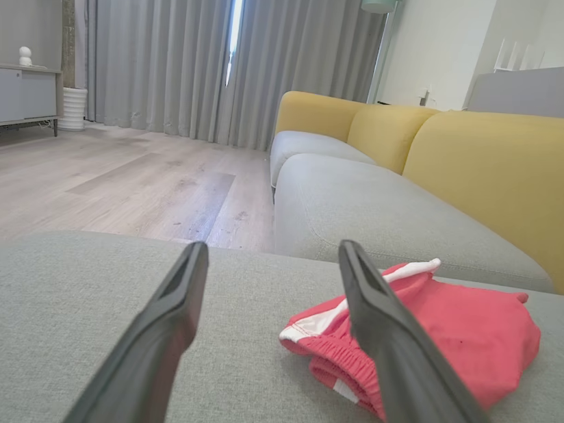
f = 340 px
Query: What distance separates the spot at pixel (371, 22) from the spot at pixel (283, 48)?
Options: 0.92 m | 0.54 m
Result: 0.92 m
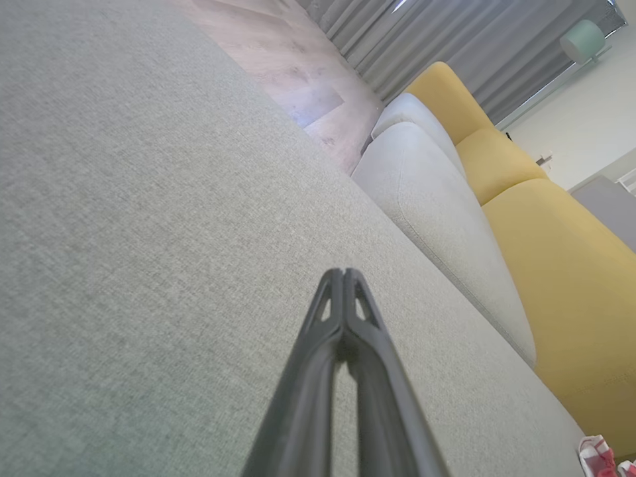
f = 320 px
Query: What distance separates the spot at pixel (397, 201) from the spot at pixel (514, 103)?
Options: 3.32 m | 0.98 m | 1.81 m | 0.53 m
Result: 3.32 m
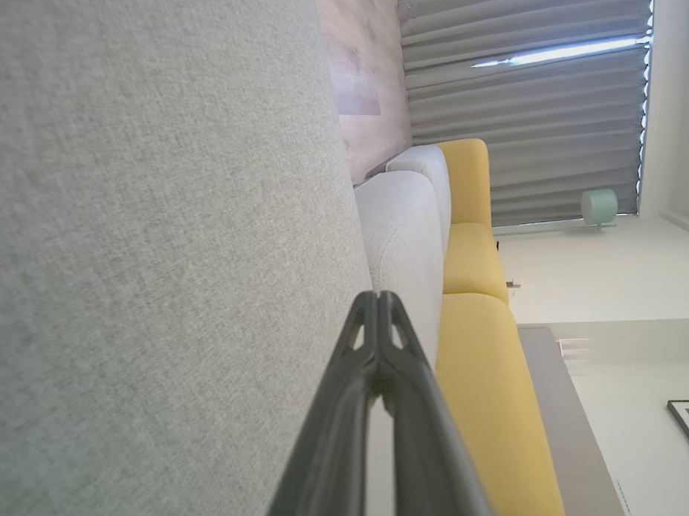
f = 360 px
Query: What distance separates the spot at pixel (22, 95) from the spot at pixel (36, 168)?
Options: 0.02 m | 0.04 m | 0.03 m
Result: 0.02 m
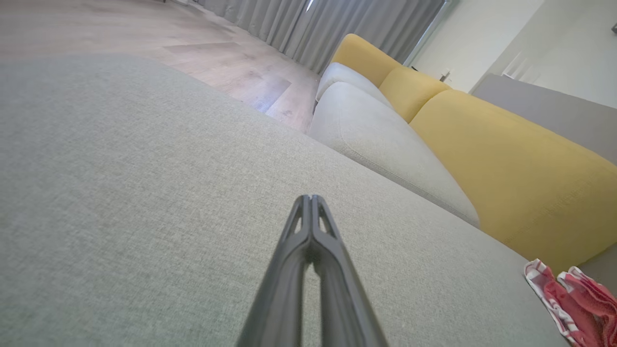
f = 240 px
Query: What distance separates the spot at pixel (427, 97) from the spot at pixel (322, 175)?
Options: 1.61 m | 5.36 m | 2.94 m
Result: 1.61 m
